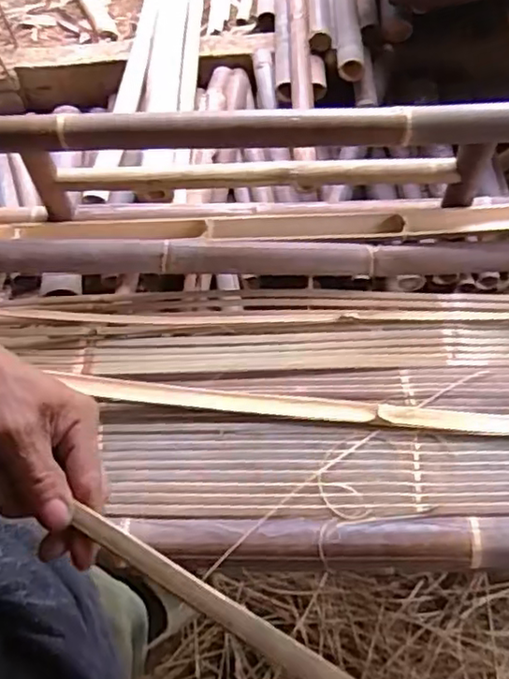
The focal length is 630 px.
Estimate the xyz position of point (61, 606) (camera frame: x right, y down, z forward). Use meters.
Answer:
(-0.129, 0.172, 0.467)

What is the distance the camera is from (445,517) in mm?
1019

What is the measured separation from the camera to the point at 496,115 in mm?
1022

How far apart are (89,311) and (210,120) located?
1.393 ft

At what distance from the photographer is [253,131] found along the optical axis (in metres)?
1.054

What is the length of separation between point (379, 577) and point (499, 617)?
0.218 meters

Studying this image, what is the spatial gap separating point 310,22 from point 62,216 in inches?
33.25

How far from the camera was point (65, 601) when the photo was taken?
472 mm

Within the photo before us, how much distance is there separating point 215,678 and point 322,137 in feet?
3.188

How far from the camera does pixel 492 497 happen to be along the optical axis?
1.026 meters

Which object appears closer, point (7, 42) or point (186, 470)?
point (186, 470)

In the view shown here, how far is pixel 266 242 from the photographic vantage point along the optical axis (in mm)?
1192

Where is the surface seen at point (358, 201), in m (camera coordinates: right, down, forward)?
(0.222, -0.299, 1.293)

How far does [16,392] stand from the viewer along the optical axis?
1.278ft

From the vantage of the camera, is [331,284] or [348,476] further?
[331,284]

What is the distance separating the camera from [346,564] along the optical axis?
3.314ft

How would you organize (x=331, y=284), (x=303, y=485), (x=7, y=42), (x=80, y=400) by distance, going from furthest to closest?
1. (x=7, y=42)
2. (x=331, y=284)
3. (x=303, y=485)
4. (x=80, y=400)

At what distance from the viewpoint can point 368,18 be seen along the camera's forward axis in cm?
152.6

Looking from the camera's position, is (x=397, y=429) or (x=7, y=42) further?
(x=7, y=42)

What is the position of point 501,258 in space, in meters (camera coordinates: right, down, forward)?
(0.471, -0.164, 1.178)

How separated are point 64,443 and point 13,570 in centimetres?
12.5

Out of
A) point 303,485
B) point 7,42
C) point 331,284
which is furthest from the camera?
point 7,42

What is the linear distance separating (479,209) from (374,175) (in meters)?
0.229
